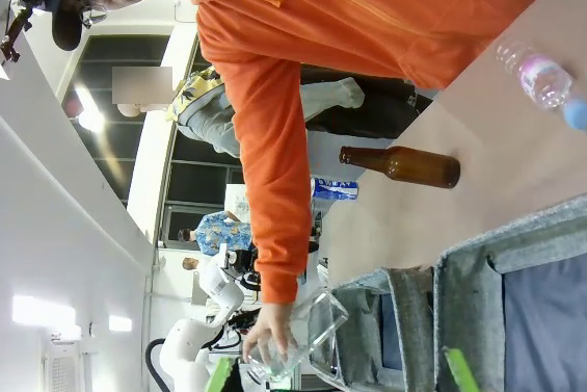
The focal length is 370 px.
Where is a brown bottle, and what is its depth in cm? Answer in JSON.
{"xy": [402, 163], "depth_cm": 54.4}
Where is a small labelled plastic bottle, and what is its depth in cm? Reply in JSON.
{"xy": [545, 82], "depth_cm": 34.3}
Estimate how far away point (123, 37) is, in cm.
575.8
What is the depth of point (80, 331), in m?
2.78
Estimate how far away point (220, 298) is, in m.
1.23
